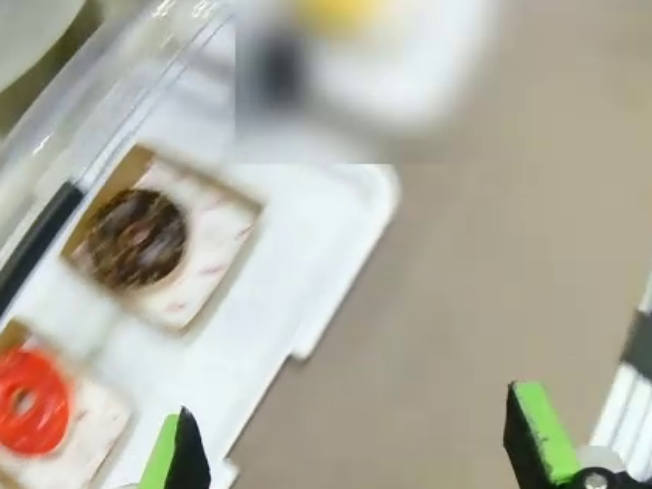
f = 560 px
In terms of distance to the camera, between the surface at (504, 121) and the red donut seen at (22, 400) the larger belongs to the surface at (504, 121).
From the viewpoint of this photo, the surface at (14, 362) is 416 millimetres away.
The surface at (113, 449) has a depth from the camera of 416 millimetres.
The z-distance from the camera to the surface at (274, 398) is 441 millimetres.
